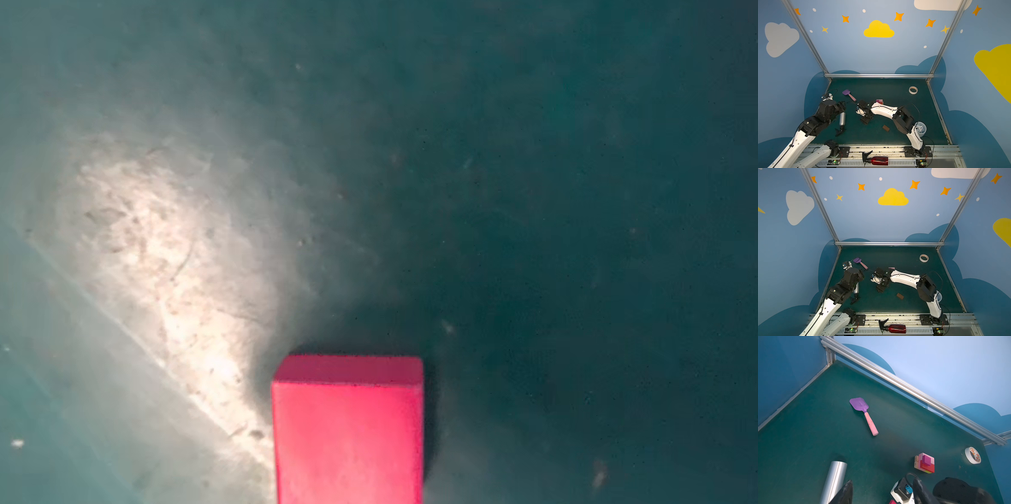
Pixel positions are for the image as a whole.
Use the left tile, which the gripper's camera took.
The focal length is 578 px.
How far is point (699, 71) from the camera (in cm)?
10.4
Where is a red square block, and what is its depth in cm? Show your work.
Location: (348, 446)
Edges: (273, 443), (425, 446)
Size in the image = √((425 − 273)² + (446 − 443)²) = 152 px
Actual size ≈ 3.0 cm
Depth = focal length × actual size / size in the image = 578 × 3.0 / 152 = 11.4 cm
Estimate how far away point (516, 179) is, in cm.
11.3
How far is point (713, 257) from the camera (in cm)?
10.9
